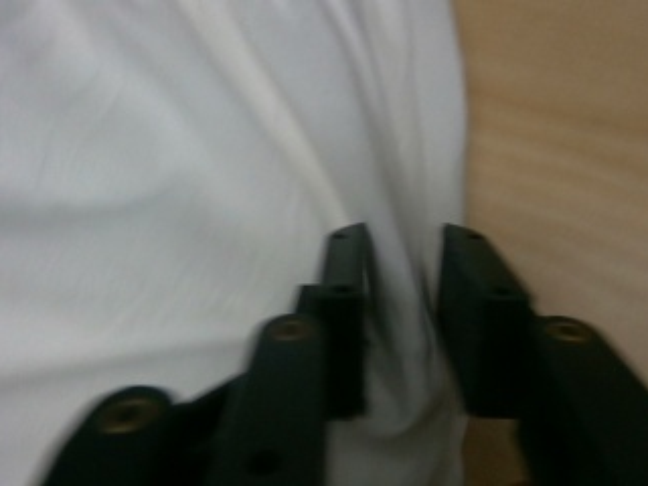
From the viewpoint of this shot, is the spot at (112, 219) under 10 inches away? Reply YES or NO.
YES
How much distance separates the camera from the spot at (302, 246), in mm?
Roughly 114 millimetres
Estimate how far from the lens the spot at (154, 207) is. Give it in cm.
Roughly 13.2 centimetres
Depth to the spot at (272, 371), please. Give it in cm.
Roughly 6.4 centimetres
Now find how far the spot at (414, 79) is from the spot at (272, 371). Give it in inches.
Roughly 4.0 inches
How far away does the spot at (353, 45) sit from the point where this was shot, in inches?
Roughly 5.4 inches
